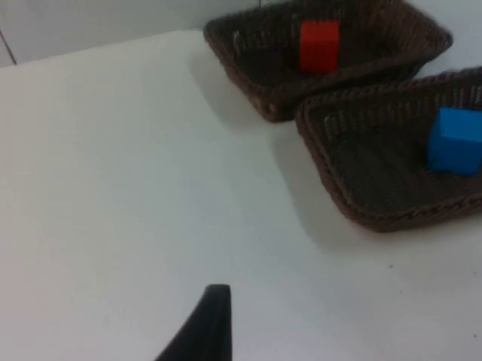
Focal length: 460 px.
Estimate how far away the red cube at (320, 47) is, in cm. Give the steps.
Physical size ≈ 4.8 cm
Endpoints: (300, 47), (338, 47)
Size in pixels = 338 - 300 = 38 px
Distance = focal length * physical size / size in pixels = 460 * 4.8 / 38 = 58.1 cm
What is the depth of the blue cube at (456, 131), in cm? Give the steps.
Physical size ≈ 6.8 cm
Endpoints: (453, 172), (458, 109)
Size in pixels = sqrt((458 - 453)^2 + (172 - 109)^2) = 63 px
Distance = focal length * physical size / size in pixels = 460 * 6.8 / 63 = 49.7 cm
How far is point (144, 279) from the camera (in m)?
0.45
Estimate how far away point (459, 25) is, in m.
0.74
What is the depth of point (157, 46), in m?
0.72
